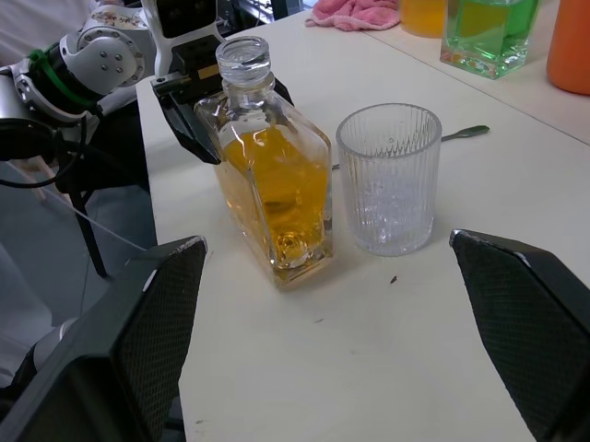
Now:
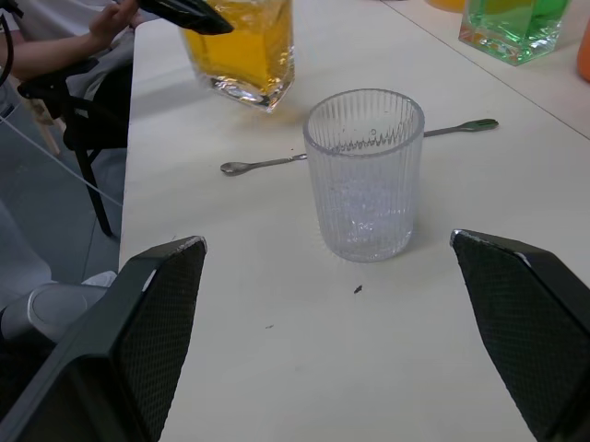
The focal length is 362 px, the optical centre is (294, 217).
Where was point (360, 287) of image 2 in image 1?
[395, 278]
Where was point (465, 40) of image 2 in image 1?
[445, 60]
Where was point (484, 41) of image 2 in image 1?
[463, 60]
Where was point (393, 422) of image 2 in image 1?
[447, 388]
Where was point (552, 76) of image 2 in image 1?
[528, 86]
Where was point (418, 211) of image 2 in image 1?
[433, 209]
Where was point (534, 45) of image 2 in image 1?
[507, 61]
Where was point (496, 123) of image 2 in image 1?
[487, 129]
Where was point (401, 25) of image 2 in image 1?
[386, 51]
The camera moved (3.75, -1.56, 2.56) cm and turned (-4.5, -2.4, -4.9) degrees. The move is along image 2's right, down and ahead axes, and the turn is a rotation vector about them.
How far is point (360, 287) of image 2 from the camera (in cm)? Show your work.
In image 1: (395, 278)
Lens distortion: small
Corrected for the turn = (395, 278) rotated by (4.5, 2.4, 4.9) degrees = (406, 259)
Parallax in x = 406 - 360 = 46 px
Pixels from centre = 406 - 294 = 112 px
Depth = (focal length * move right - pixels from centre * move ahead) / parallax = (362 * 3.75 - 112 * 2.56) / 46 = (1357.5 - 286.72) / 46 = 1070.78 / 46 = 23.3 cm
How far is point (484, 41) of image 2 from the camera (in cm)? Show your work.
In image 1: (463, 60)
Lens distortion: small
Corrected for the turn = (463, 60) rotated by (4.5, 2.4, 4.9) degrees = (504, 38)
Parallax in x = 504 - 484 = 20 px
Pixels from centre = 504 - 294 = 210 px
Depth = (focal length * move right - pixels from centre * move ahead) / parallax = (362 * 3.75 - 210 * 2.56) / 20 = (1357.5 - 537.6) / 20 = 819.9 / 20 = 41.0 cm
